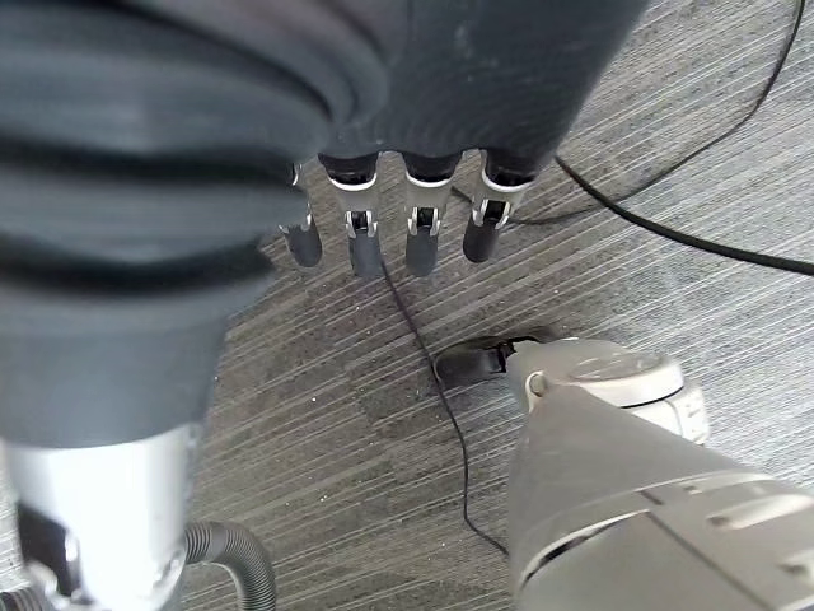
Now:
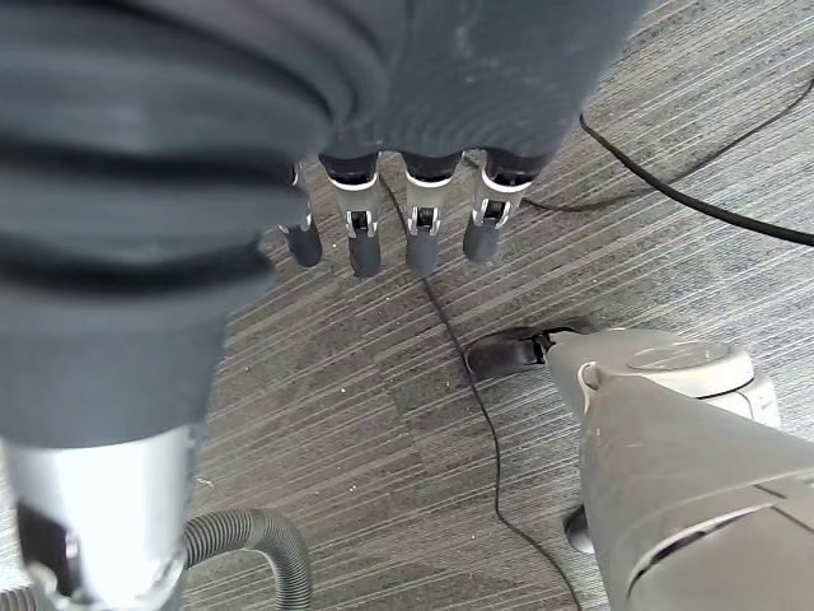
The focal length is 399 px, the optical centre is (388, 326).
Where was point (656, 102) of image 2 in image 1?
[612, 120]
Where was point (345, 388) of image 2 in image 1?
[315, 398]
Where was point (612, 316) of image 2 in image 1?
[573, 325]
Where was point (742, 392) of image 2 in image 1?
[669, 401]
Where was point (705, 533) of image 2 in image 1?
[586, 538]
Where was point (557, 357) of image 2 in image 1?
[513, 366]
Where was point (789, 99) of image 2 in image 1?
[736, 118]
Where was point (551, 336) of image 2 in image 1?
[514, 345]
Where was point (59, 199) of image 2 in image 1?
on the gripper
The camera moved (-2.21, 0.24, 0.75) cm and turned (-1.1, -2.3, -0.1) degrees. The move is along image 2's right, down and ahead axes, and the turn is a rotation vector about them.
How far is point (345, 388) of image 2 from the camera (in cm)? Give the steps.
Same point in image 1: (315, 398)
Lens distortion: small
With the camera's turn undone = (315, 398) rotated by (1.1, 2.3, 0.1) degrees = (332, 390)
Shift in x = 332 - 345 = -13 px
Pixels from centre = 332 - 388 = -56 px
Depth = (focal length * move right - pixels from centre * move ahead) / shift = (399 * (-2.21) - (-56) * 0.75) / (-13) = (-881.79 - (-42)) / (-13) = -839.79 / (-13) = 64.6 cm
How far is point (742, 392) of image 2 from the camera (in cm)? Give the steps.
Same point in image 1: (669, 401)
Lens distortion: small
With the camera's turn undone = (669, 401) rotated by (1.1, 2.3, 0.1) degrees = (692, 396)
Shift in x = 692 - 742 = -50 px
Pixels from centre = 692 - 388 = 304 px
Depth = (focal length * move right - pixels from centre * move ahead) / shift = (399 * (-2.21) - 304 * 0.75) / (-50) = (-881.79 - 228) / (-50) = -1109.79 / (-50) = 22.2 cm
